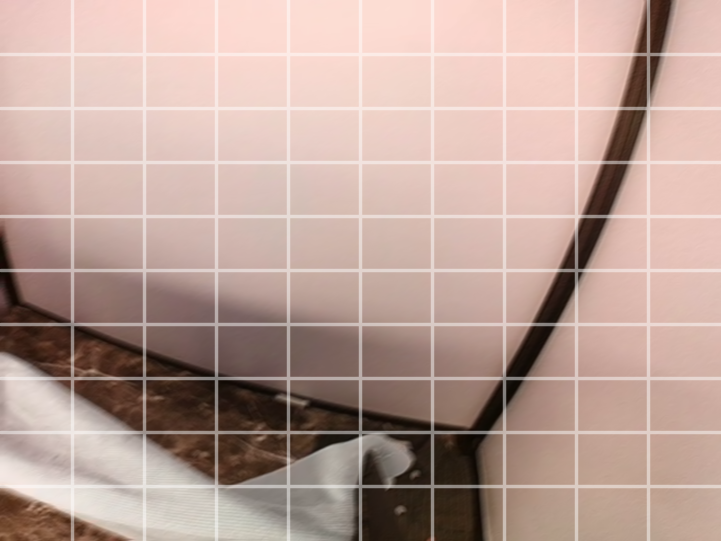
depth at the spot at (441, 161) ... 513 millimetres
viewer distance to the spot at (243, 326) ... 698 millimetres
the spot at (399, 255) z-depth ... 592 millimetres
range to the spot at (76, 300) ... 738 millimetres
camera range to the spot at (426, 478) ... 586 millimetres
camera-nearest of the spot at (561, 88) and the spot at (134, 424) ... The spot at (561, 88)
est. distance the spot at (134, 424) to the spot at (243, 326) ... 283 millimetres
